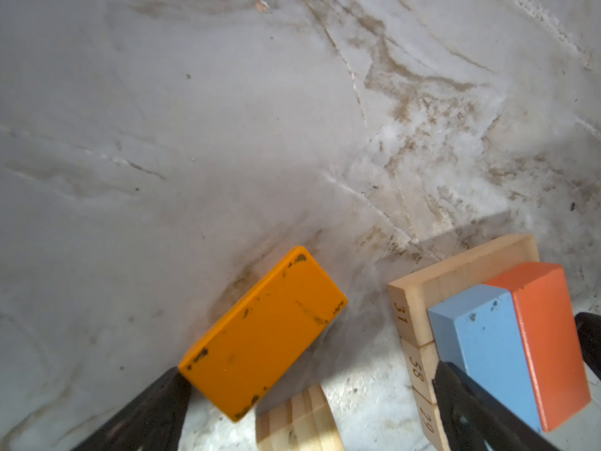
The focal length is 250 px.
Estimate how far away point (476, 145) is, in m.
0.132
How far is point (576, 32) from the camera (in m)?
0.149
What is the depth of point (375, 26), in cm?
11.8
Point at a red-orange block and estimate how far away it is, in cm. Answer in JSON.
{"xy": [535, 282], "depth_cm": 10.3}
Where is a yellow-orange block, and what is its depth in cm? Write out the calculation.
Position in the image: (234, 363)
Edge pixels: (235, 303), (293, 361)
Apparent size = √((293 - 235)² + (361 - 303)²) = 82 px
Physical size ≈ 3.0 cm
Depth = focal length × physical size / apparent size = 250 × 3.0 / 82 = 9.1 cm
